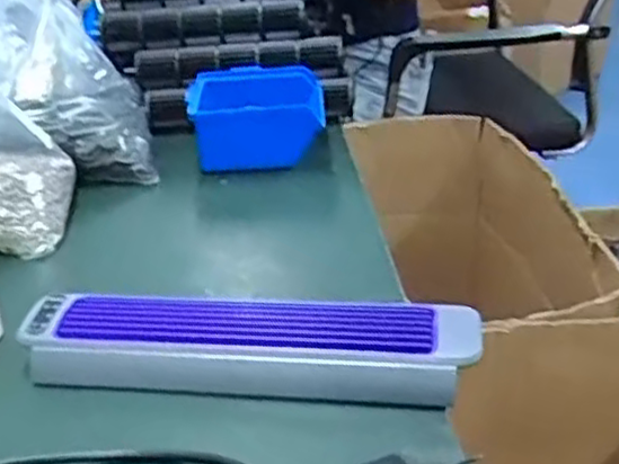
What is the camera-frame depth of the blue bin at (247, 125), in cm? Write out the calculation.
Edge pixels: (188, 116), (326, 116)
Actual size across the line of sight ≈ 13.9 cm
Size in pixels = 326 - 188 = 138 px
Focal length ≈ 790 px
Distance = focal length * actual size / size in pixels = 790 * 13.9 / 138 = 79.6 cm
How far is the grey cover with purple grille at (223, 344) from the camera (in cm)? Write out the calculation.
Edge pixels: (24, 344), (481, 356)
Actual size across the line of sight ≈ 29.8 cm
Size in pixels = sqrt((481 - 24)^2 + (356 - 344)^2) = 457 px
Distance = focal length * actual size / size in pixels = 790 * 29.8 / 457 = 51.5 cm
